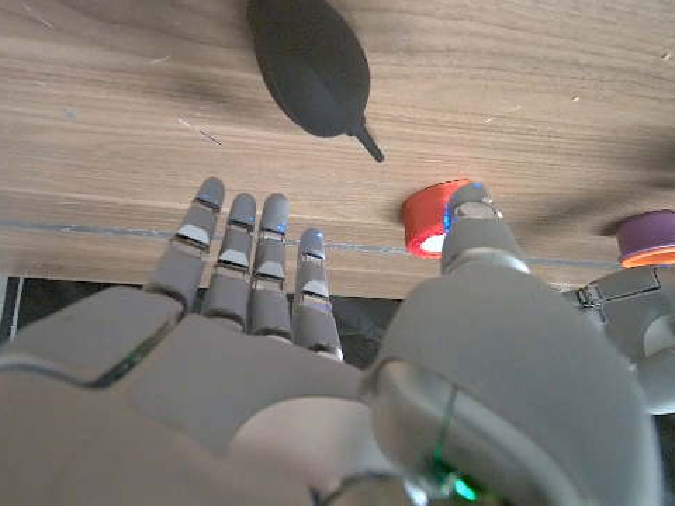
Question: Do you have the black air blower in sight?
Answer: Yes

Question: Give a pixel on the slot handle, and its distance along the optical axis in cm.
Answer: No slot handle in this image

Question: For this image, determine the depth of the red tape roll. No need to be exact.
Answer: 32 cm

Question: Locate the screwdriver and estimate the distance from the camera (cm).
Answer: Can't see any screwdriver

